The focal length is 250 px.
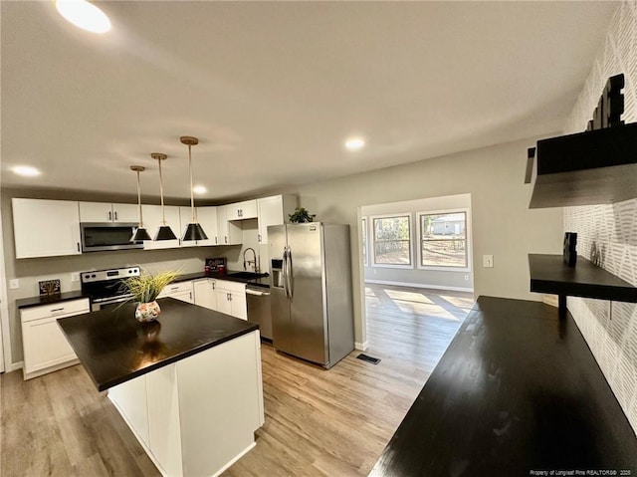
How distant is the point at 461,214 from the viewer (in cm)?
655

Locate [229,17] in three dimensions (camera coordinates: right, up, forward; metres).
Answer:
(-0.30, 0.74, 0.84)

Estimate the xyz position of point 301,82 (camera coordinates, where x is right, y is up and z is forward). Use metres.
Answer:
(-0.09, 0.77, 1.23)

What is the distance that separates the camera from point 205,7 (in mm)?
795

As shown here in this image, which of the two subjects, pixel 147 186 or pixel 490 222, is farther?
pixel 147 186

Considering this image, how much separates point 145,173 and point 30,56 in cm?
198

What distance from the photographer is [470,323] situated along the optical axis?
1713 millimetres

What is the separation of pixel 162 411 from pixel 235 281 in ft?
8.20

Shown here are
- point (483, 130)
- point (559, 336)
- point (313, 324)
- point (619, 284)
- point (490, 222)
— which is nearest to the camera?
point (619, 284)

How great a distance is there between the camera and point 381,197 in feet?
10.2

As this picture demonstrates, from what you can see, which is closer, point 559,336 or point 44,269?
point 559,336

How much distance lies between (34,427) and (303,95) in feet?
11.7

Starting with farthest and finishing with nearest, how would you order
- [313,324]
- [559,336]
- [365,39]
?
[313,324], [559,336], [365,39]

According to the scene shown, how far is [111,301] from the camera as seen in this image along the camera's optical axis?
3.52 metres

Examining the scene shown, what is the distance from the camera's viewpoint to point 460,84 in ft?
4.28

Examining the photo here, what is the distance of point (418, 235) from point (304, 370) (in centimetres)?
550

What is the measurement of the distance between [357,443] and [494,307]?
1.51 meters

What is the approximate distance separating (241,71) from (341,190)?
2406 millimetres

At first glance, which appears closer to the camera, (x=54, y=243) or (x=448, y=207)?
(x=54, y=243)

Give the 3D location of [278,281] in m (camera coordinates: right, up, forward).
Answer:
(-0.54, -0.58, 3.38)

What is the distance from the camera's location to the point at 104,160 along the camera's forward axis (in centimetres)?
225

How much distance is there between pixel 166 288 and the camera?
13.5 feet

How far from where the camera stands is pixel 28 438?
2086 mm
